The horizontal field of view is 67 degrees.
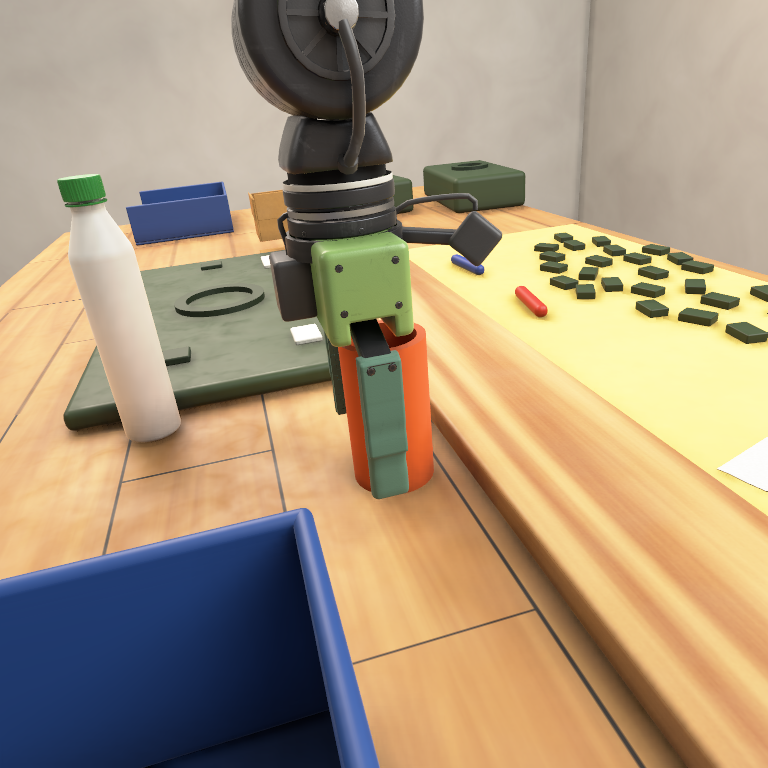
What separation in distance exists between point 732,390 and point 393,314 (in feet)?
1.132

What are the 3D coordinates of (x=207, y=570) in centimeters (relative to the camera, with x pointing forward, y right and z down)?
(21.3, -6.4, 6.8)

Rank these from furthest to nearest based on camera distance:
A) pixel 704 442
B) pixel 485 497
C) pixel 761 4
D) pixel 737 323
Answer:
1. pixel 761 4
2. pixel 737 323
3. pixel 704 442
4. pixel 485 497

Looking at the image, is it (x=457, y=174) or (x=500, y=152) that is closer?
(x=457, y=174)

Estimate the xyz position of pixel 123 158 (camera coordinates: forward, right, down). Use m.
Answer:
(2.614, -1.165, -1.008)

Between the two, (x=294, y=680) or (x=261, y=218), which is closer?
(x=294, y=680)

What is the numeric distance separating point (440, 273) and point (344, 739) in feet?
2.626

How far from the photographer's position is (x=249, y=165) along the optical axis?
276.3 cm

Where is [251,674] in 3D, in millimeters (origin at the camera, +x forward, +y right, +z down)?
(240, -54, 119)

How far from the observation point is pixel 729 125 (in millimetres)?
2244

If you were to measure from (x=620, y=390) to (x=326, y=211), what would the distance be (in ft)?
1.072

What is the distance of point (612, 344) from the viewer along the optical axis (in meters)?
0.602

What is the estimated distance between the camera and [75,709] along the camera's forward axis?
22.3 centimetres

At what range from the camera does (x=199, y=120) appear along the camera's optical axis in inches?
103.64

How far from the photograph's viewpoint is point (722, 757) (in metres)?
0.218

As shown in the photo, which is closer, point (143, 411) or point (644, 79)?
point (143, 411)

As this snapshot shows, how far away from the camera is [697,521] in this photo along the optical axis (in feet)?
1.091

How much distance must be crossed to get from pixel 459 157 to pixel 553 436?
9.404 ft

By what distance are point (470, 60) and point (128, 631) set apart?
3.145m

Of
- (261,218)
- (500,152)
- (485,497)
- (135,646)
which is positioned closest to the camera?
(135,646)

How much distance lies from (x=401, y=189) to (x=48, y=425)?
1.013m

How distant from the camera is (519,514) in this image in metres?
0.354

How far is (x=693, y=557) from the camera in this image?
308mm
